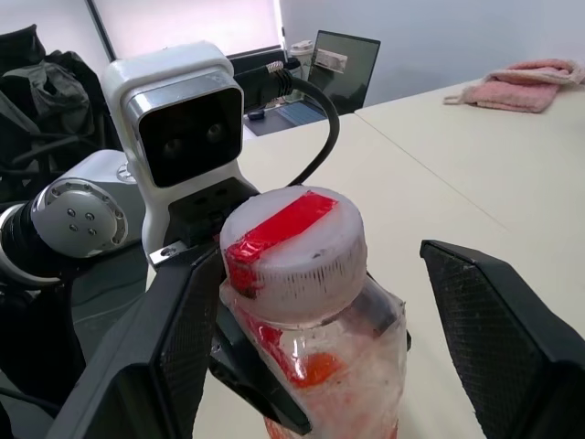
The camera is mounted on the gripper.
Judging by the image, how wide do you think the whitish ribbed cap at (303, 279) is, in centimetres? 3.5cm
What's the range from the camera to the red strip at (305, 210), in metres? 0.093m
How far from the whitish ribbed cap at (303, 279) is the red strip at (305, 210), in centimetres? 1.9cm
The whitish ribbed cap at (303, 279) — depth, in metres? 0.082m
